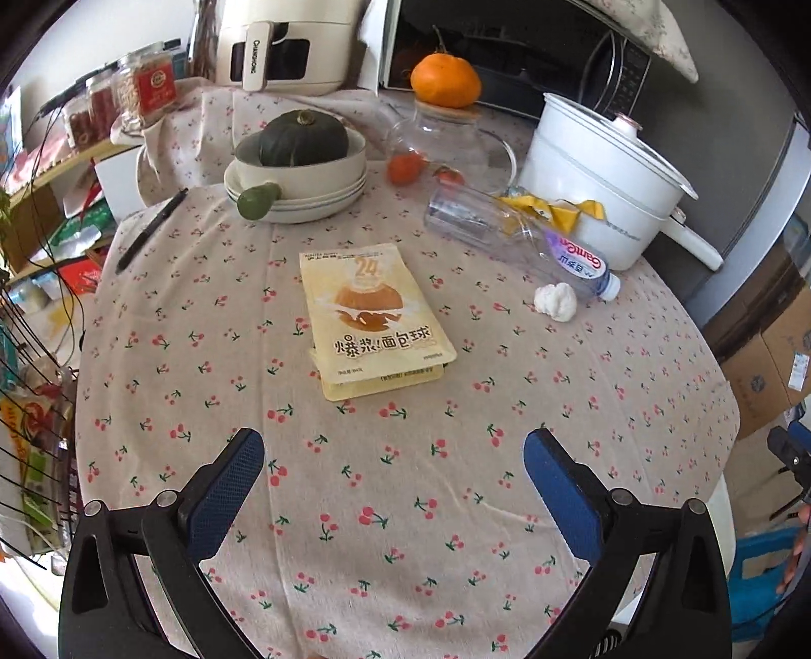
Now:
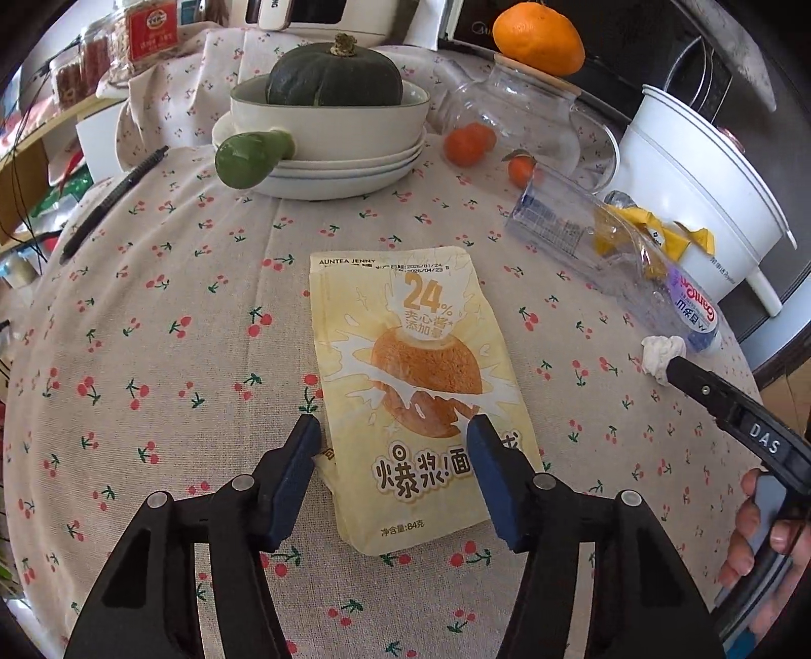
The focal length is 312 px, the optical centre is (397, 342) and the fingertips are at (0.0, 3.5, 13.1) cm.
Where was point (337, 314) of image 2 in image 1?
[316, 285]
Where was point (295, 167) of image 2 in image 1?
[283, 204]
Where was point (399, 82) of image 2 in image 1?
[345, 139]
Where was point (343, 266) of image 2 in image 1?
[318, 260]
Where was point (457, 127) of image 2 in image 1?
[394, 157]
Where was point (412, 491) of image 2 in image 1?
[355, 354]
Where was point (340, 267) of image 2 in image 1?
[316, 261]
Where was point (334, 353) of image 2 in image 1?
[316, 303]
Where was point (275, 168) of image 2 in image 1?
[272, 205]
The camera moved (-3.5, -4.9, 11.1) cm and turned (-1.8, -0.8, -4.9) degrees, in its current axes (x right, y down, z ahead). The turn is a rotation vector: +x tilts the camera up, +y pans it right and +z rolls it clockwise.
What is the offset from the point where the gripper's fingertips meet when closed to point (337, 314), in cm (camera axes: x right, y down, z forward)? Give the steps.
In image 1: (316, 285)
Lens distortion: small
Corrected for the turn = (316, 285) rotated by (1.8, 0.8, 4.9) degrees = (326, 268)
Parallax in y = 268 - 314 = -46 px
Pixels from centre = 268 - 342 = -74 px
Depth = (focal length * move down - pixels from centre * move ahead) / parallax = (312 * (-4.9) - (-74) * 11.1) / (-46) = (-1528.8 - (-821.4)) / (-46) = -707.4 / (-46) = 15.4 cm
Right of the camera = (x - centre x) * depth / focal length = (337 - 397) * 15.4 / 312 = -3.0 cm
Down from the camera = (y - centre y) * depth / focal length = (314 - 342) * 15.4 / 312 = -1.4 cm
Offset = (right, down, depth) - fingertips = (-3.0, -1.4, 15.4) - (0.0, 3.5, 13.1) = (-3.0, -4.9, 2.3) cm
Would the fingertips close on that exact spot? no
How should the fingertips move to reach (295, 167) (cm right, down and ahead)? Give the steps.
In image 1: (283, 204)
Lens distortion: too large to triangulate
Depth: about 16.1 cm
Right of the camera: about -6.2 cm
Down from the camera: about -10.6 cm
Offset = (right, down, depth) - fingertips = (-6.2, -10.6, 16.1) - (0.0, 3.5, 13.1) = (-6.2, -14.1, 3.0) cm
Would the fingertips close on that exact spot? no
